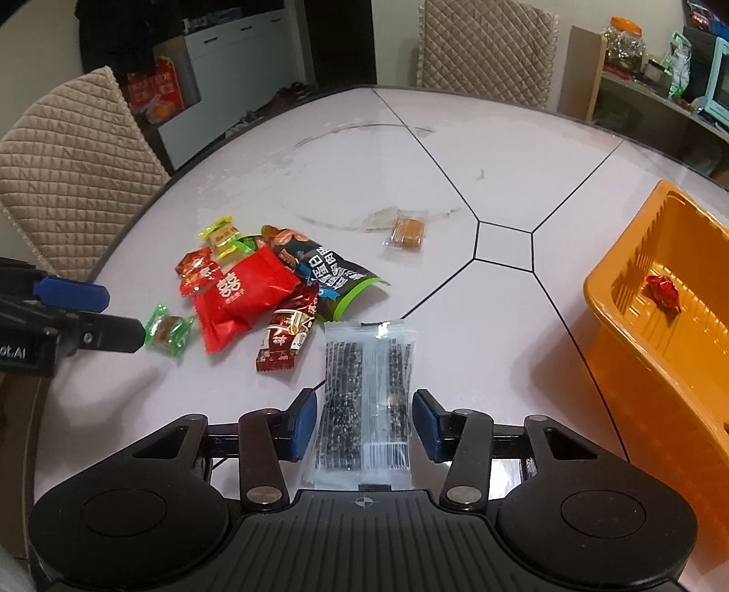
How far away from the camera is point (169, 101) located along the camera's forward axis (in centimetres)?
151.8

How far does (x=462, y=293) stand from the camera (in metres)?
0.213

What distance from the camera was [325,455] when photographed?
12.5 centimetres

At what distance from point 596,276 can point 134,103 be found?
241.9 centimetres

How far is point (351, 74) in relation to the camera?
2.406 metres

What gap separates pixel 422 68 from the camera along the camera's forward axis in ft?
2.849

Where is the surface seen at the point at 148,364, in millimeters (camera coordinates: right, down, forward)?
(-149, 34, 198)

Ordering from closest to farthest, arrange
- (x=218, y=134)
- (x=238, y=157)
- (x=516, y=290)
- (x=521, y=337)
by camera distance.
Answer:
(x=521, y=337), (x=516, y=290), (x=238, y=157), (x=218, y=134)

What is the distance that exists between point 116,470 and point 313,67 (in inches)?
131.35

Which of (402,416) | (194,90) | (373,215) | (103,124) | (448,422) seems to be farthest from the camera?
(194,90)

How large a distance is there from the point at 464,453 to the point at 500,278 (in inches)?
6.75

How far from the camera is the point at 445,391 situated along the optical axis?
0.176 meters

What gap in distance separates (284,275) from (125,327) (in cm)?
9.8

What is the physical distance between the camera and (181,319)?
196mm

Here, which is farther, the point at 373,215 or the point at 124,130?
the point at 124,130

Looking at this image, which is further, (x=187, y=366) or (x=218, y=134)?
(x=218, y=134)

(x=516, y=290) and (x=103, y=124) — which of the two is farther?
(x=103, y=124)

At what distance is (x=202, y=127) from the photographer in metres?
1.772

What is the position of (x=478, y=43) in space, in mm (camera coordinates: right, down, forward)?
(346, -828, 746)

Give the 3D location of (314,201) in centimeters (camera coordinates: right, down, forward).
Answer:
(-4.4, -9.8, 28.3)

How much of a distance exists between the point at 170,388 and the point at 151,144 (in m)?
1.976

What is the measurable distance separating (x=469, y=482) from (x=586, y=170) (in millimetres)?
395

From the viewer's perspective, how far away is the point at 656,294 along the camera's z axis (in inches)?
7.41
